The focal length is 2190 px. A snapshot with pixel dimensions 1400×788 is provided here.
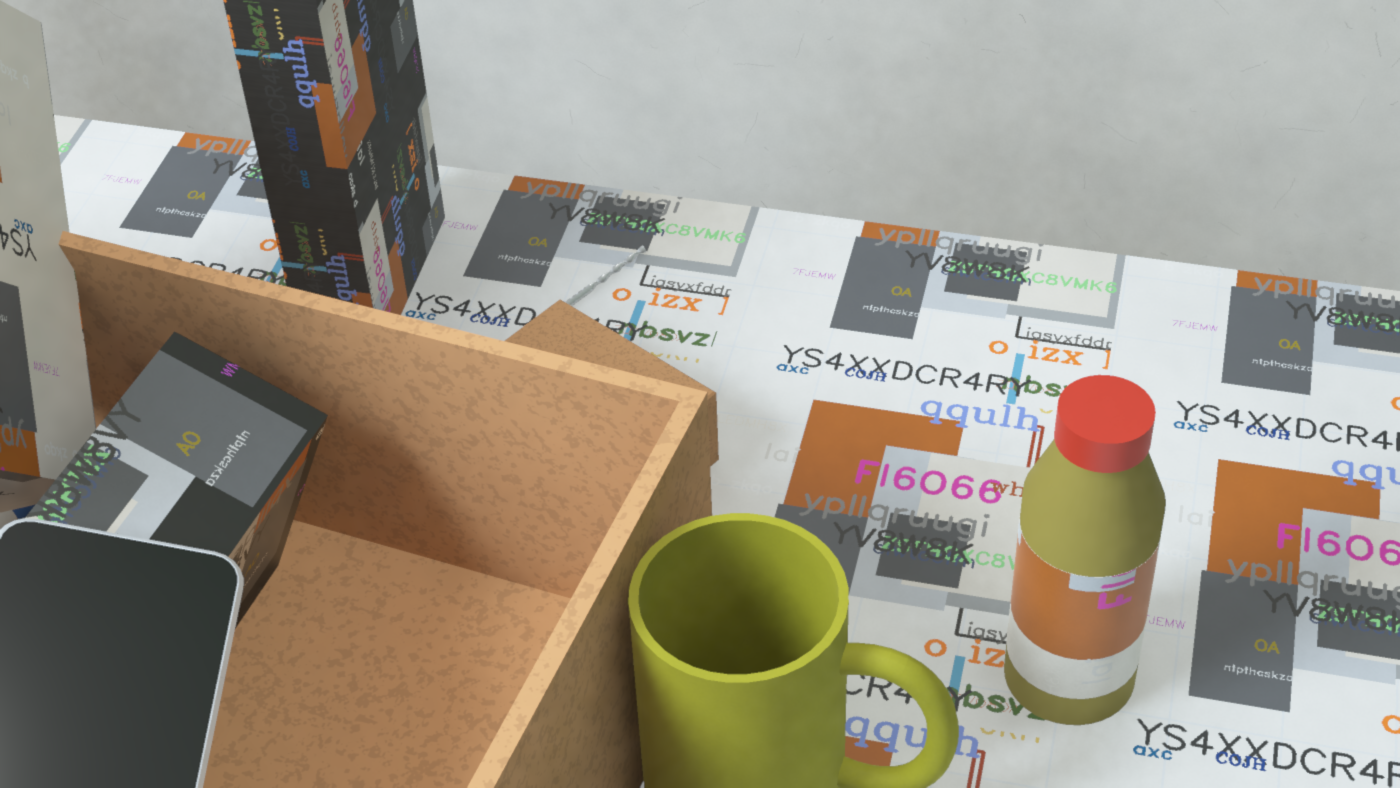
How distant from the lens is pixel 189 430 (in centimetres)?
71.6

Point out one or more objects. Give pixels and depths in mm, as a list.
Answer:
- mug (758, 623): 719 mm
- bottle (1086, 556): 691 mm

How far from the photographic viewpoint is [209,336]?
0.77m

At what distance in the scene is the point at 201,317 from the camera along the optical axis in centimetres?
76.3

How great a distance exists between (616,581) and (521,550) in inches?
5.27

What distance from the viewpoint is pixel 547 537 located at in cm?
77.6

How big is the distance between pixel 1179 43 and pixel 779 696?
2.035 feet

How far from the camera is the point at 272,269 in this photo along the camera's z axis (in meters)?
0.93

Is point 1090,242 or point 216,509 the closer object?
point 216,509

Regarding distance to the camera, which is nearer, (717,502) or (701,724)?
(701,724)

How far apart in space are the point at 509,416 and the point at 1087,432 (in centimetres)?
19.5

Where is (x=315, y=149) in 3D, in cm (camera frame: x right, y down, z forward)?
(-14.4, -9.1, 82.0)

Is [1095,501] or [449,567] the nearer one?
[1095,501]

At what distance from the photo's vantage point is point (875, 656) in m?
0.66

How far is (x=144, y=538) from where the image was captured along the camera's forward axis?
687 millimetres

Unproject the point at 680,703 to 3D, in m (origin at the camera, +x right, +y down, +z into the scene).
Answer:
(-0.006, 0.092, 0.655)

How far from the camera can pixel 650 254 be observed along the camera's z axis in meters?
0.93

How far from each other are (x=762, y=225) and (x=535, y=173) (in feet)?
1.34
